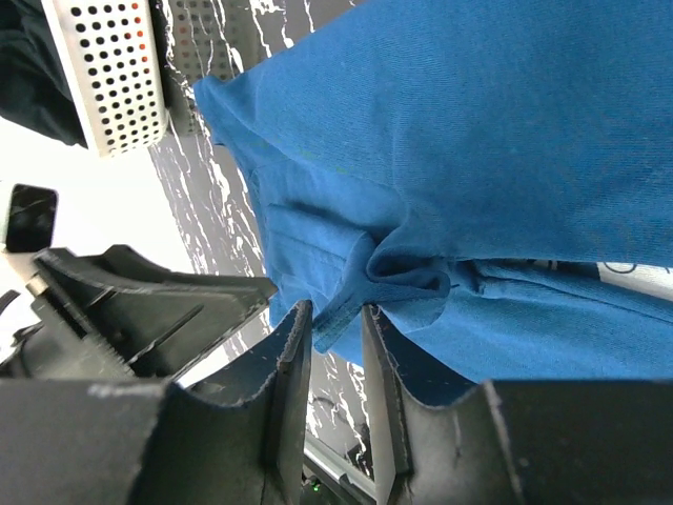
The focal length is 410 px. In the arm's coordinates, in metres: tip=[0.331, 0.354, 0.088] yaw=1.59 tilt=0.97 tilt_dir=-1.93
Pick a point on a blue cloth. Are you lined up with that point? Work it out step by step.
Blue cloth: at (431, 141)
Going straight down, the gripper lands at: (356, 300)
Error right in the image ~ -0.008 m (measured parallel to the ground, though from here the point appears right of the landing spot)
Error up in the image ~ 0.050 m
Image right, in the arm's axes = (cos(yaw), sin(yaw)) = (cos(1.59), sin(1.59)) = (-0.019, 1.000)
Image up, in the arm's axes = (-sin(yaw), cos(yaw)) = (-1.000, -0.019)
Move = error right * image right + error up * image up = -0.008 * (-0.019, 1.000) + 0.050 * (-1.000, -0.019) = (-0.050, -0.009) m
New position = tip + move = (0.331, 0.354) + (-0.050, -0.009) = (0.281, 0.345) m
Length of the move = sqrt((-0.050)**2 + (-0.009)**2) = 0.051 m
Lined up (within 0.02 m)? 0.051 >= 0.02, so no
